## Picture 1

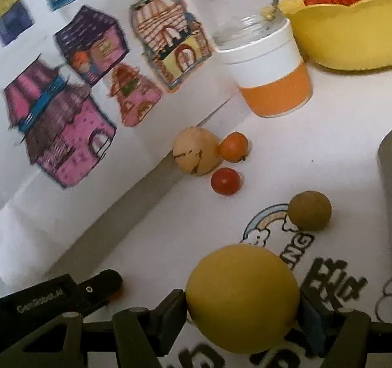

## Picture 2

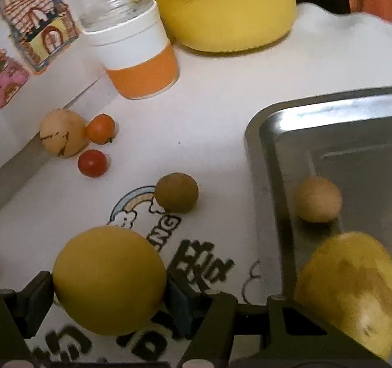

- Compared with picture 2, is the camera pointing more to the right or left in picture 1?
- Left.
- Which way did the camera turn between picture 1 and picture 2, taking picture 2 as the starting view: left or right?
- Left.
